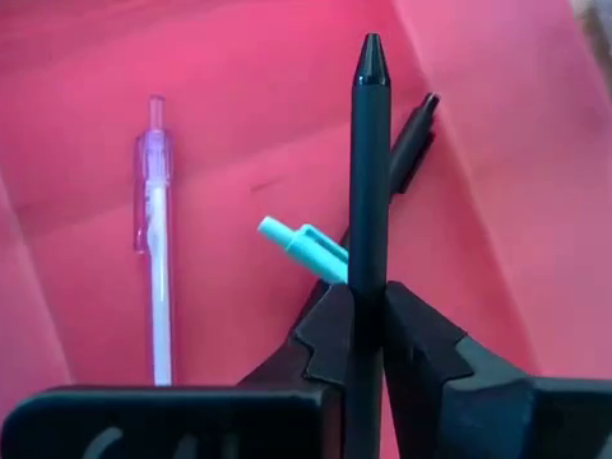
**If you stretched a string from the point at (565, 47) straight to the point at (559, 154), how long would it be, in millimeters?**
54 mm

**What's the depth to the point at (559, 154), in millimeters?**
183 mm

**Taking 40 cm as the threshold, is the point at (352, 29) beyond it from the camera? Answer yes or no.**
no

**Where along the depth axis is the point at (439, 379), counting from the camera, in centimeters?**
6.0 cm

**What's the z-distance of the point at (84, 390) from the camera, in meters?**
0.036 m

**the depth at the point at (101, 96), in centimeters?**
16.1 cm

